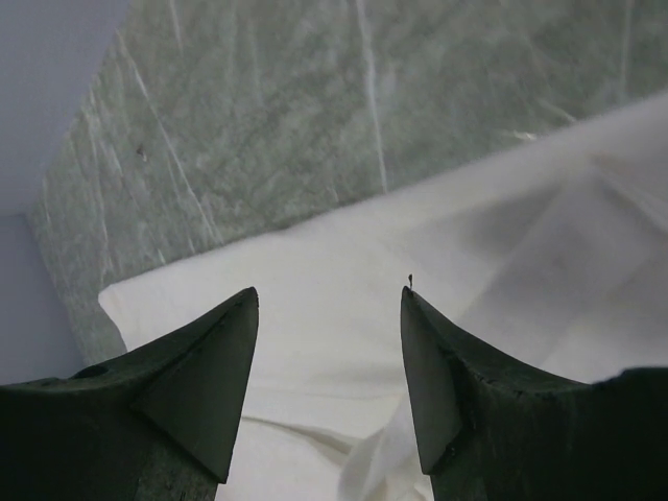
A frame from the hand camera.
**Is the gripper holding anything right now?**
It doesn't clearly hold anything; its jaws are apart, with pale cloth beneath and between them.

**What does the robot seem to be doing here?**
It seems to be handling a piece of white fabric, perhaps to fold or straighten it.

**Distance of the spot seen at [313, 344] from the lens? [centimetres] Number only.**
25.5

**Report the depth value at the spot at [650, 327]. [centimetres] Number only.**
13.2

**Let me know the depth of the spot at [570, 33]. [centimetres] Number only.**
12.7

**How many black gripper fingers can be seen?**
Two

